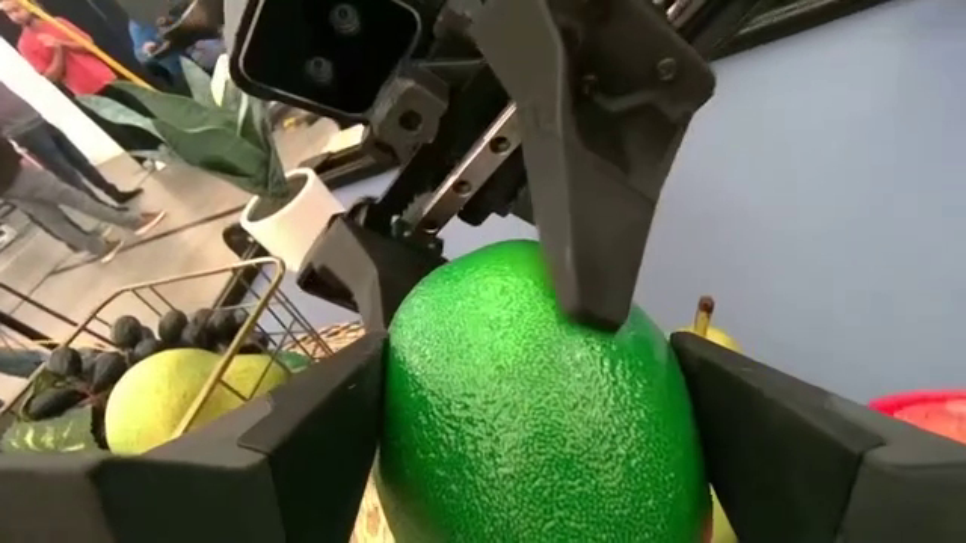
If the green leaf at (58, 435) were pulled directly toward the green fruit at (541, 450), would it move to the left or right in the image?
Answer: right
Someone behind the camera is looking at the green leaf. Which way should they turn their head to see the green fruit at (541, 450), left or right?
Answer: right
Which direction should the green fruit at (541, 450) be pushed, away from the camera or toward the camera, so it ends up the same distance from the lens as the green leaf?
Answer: away from the camera
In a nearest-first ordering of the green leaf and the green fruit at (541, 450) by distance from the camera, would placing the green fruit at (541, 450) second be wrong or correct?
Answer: wrong
